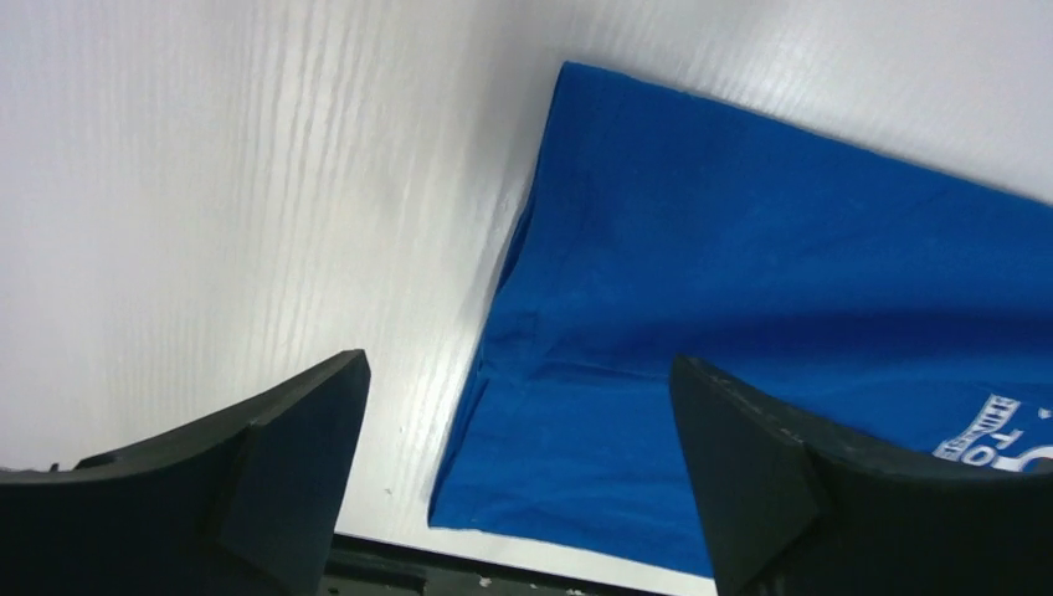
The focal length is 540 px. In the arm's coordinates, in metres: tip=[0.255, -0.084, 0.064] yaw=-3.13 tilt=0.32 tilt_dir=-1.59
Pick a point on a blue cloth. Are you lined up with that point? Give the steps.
Blue cloth: pixel (745, 312)
Going straight down, the gripper lands at: (515, 268)
Offset right in the image ≈ 0.090 m
Offset up in the image ≈ -0.019 m
Image right, in the arm's axes = (cos(yaw), sin(yaw)) = (cos(-3.13), sin(-3.13)) = (-1.000, -0.012)
Image up, in the arm's axes = (-sin(yaw), cos(yaw)) = (0.012, -1.000)
Move = offset right × image right + offset up × image up = 0.090 × (-1.000, -0.012) + (-0.019) × (0.012, -1.000) = (-0.090, 0.018) m
Target = tip + move = (0.255, -0.084) + (-0.090, 0.018) = (0.165, -0.066) m
Length of the move = √((-0.090)² + 0.018²) = 0.092 m
Lined up (within 0.02 m)? 0.092 ≥ 0.02, so no
